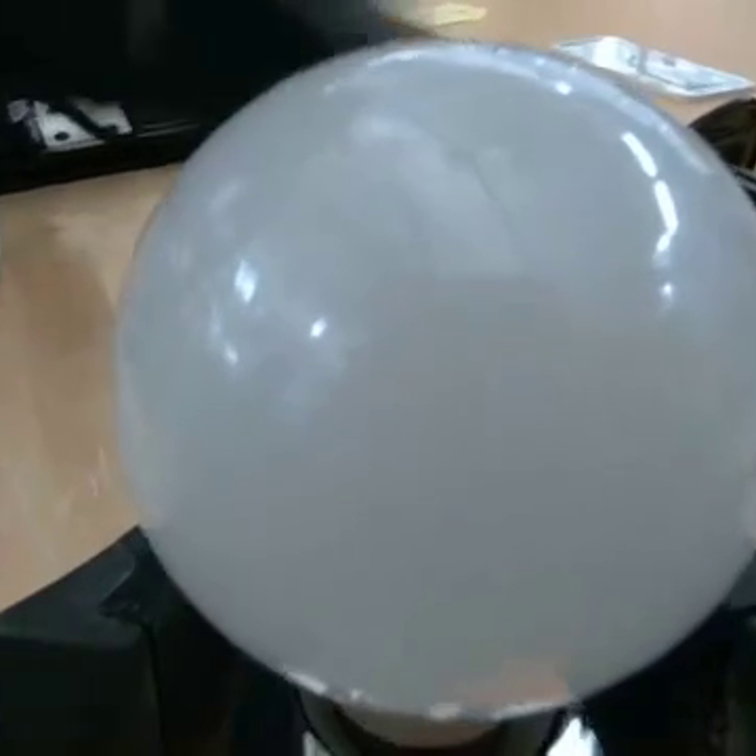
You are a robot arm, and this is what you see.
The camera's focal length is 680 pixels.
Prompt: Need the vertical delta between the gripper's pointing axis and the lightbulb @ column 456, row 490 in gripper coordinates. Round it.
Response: 3 cm up.

